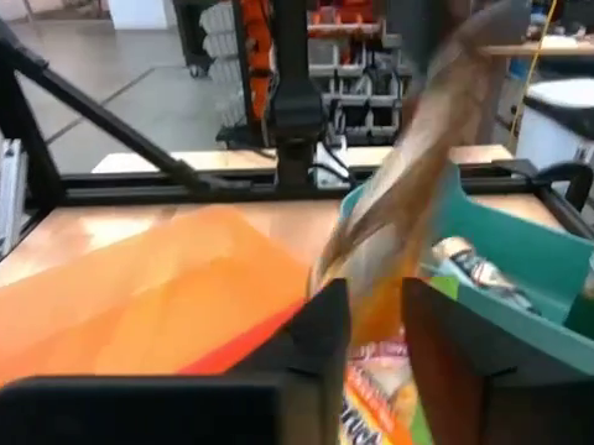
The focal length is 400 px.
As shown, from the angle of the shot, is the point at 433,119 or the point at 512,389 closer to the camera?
the point at 512,389

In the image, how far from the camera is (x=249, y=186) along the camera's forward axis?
1.970 ft

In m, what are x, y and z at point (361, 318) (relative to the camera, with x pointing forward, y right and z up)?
(0.121, 0.020, -0.029)

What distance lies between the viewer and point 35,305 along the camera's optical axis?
0.396m

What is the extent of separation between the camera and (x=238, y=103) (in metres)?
2.648

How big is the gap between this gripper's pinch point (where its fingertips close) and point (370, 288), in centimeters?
1.1

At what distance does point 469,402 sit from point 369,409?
0.182m

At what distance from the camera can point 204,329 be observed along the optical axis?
0.406m

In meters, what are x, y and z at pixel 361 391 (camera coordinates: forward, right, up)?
(0.234, 0.039, -0.100)

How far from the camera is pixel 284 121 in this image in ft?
1.701

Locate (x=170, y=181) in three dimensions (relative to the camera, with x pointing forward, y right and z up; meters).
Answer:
(0.621, -0.189, 0.063)

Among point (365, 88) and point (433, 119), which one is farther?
point (365, 88)

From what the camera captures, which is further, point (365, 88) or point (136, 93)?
point (136, 93)

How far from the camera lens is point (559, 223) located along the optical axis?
1.641 ft

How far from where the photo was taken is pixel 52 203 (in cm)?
61.6

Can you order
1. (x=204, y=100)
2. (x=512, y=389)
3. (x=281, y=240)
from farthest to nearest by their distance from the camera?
(x=204, y=100) → (x=281, y=240) → (x=512, y=389)

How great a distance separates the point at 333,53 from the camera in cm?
198.0

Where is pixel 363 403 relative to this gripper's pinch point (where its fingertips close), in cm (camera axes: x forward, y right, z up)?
(12.1, 1.8, -8.7)

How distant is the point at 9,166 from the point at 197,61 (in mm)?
3471

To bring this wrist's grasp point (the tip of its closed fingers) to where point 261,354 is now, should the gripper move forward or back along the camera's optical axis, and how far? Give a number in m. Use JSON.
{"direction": "back", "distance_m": 0.043}

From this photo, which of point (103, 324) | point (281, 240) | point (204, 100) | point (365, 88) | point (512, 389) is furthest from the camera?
point (204, 100)

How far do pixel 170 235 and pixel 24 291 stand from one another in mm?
142

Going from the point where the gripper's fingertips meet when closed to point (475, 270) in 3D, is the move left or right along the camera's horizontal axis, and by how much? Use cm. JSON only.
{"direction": "right", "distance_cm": 14.7}

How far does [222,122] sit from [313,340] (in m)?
2.924

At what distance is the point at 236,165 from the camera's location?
27.03 inches

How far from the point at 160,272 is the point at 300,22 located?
0.334 metres
